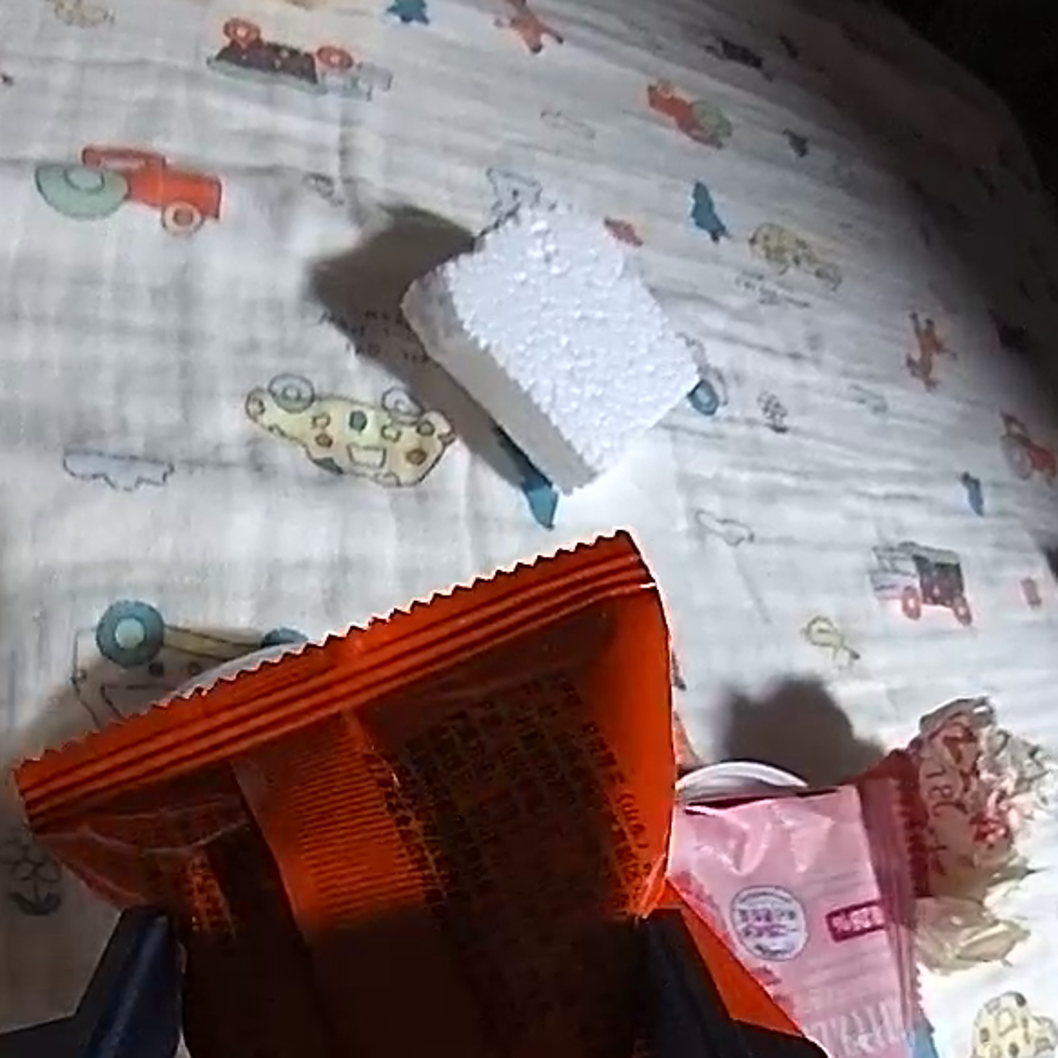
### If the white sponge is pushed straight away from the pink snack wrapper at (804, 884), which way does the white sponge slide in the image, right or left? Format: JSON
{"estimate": "left"}

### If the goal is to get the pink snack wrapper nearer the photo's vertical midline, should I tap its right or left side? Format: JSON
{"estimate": "right"}

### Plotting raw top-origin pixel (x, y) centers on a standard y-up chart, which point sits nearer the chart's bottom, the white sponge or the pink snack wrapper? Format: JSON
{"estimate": "the white sponge"}

